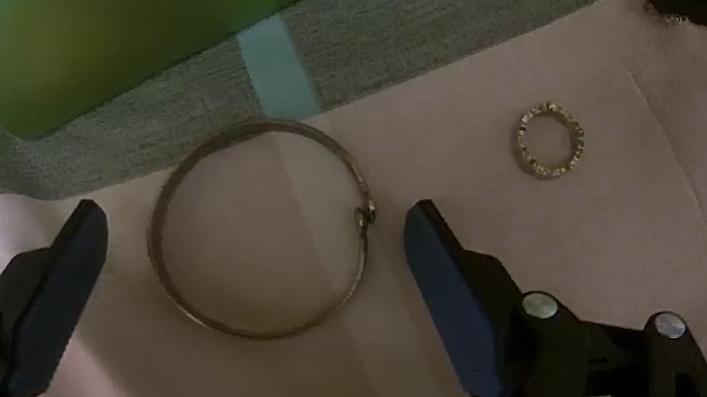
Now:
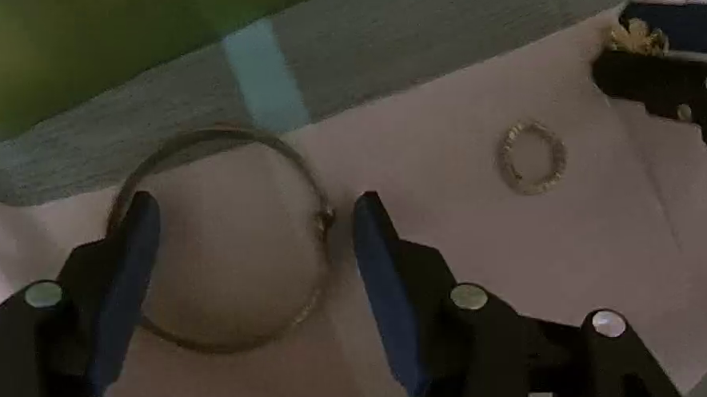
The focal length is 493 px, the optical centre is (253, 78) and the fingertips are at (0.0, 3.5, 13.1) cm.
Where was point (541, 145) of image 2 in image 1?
[558, 128]
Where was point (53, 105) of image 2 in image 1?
[79, 105]
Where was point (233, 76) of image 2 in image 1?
[246, 70]
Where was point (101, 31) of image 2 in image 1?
[119, 34]
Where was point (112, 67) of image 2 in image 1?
[133, 66]
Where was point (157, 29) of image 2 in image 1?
[172, 29]
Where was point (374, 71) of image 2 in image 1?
[387, 59]
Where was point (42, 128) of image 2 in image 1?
[71, 127]
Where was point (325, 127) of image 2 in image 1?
[336, 116]
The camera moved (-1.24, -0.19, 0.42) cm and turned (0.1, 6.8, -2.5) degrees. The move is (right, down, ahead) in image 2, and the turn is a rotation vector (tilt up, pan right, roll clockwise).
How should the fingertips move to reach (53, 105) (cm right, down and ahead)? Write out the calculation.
Match in image 1: (79, 105)
Lens distortion: too large to triangulate
Depth by eye: about 12.8 cm
Right of the camera: about -5.5 cm
Down from the camera: about 0.8 cm
From the fingertips = (right, down, depth) - fingertips = (-5.5, 0.8, 12.8) - (0.0, 3.5, 13.1) = (-5.5, -2.7, -0.3) cm
Between the fingers? no
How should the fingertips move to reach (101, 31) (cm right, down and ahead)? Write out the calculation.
Match in image 1: (119, 34)
Lens distortion: small
Without the rotation = (119, 34) rotated by (-0.1, -6.8, 2.5) degrees = (56, 26)
Disparity in x = 56 - 101 = -45 px
Pixels from centre = 56 - 253 = -197 px
Depth = (focal length * move right - pixels from centre * move ahead) / disparity = (493 * (-1.24) - (-197) * 0.42) / (-45) = (-611.32 - (-82.74)) / (-45) = -528.58 / (-45) = 11.7 cm
Right of the camera = (x - centre x) * depth / focal length = (101 - 253) * 11.7 / 493 = -3.6 cm
Down from the camera = (y - centre y) * depth / focal length = (31 - 78) * 11.7 / 493 = -1.1 cm
From the fingertips = (right, down, depth) - fingertips = (-3.6, -1.1, 11.7) - (0.0, 3.5, 13.1) = (-3.6, -4.6, -1.4) cm
Between the fingers? no
